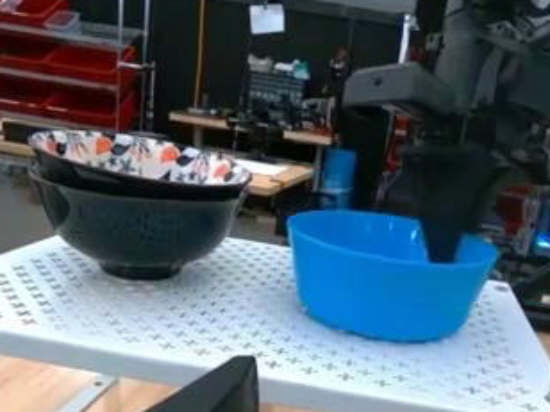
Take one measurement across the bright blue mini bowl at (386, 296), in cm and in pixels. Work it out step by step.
Real size ≈ 9.4 cm
Opposite edges: (296, 262), (477, 292)
Size in pixels = √((477 − 296)² + (292 − 262)²) = 183 px
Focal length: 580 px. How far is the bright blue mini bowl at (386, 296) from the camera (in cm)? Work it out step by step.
Depth = focal length × real size ÷ size in pixels = 580 × 9.4 ÷ 183 = 29.8 cm
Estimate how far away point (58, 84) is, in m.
3.51
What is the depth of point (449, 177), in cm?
33.7
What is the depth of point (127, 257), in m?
0.31
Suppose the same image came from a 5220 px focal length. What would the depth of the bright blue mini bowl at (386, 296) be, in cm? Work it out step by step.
Depth = focal length × real size ÷ size in pixels = 5220 × 9.4 ÷ 183 = 268.1 cm
